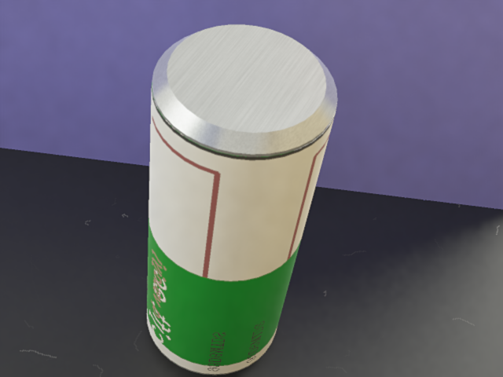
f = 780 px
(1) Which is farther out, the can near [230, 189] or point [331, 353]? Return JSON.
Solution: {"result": "point [331, 353]"}
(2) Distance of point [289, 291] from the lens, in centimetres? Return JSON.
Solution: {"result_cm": 33.3}
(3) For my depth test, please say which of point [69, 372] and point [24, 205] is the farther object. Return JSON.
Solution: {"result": "point [24, 205]"}
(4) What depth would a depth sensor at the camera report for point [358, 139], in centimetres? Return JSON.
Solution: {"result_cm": 34.8}
